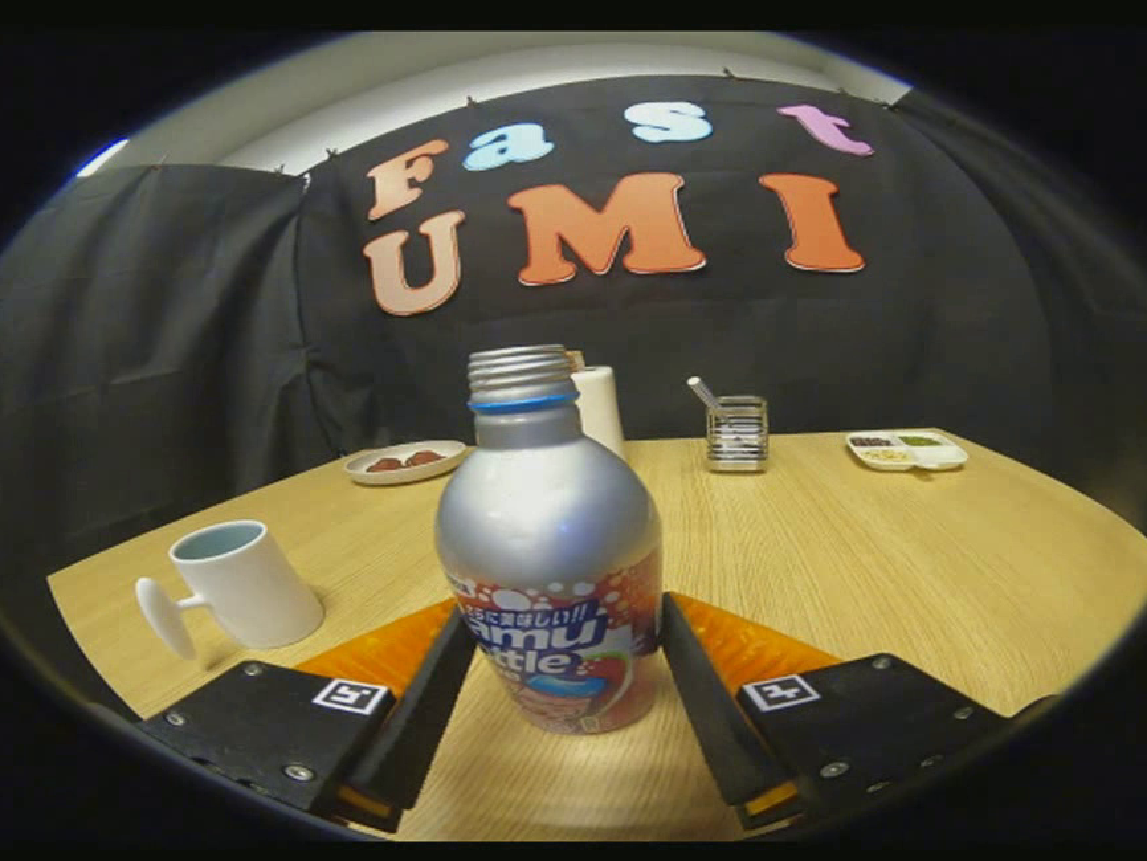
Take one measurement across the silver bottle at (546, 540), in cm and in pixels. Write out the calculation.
Physical span ≈ 6.2 cm
Edge pixels: (438, 543), (660, 538)
Span in pixels = √((660 − 438)² + (543 − 538)²) = 222 px
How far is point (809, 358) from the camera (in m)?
0.705
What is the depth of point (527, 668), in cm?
11.7
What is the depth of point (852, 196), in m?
0.553
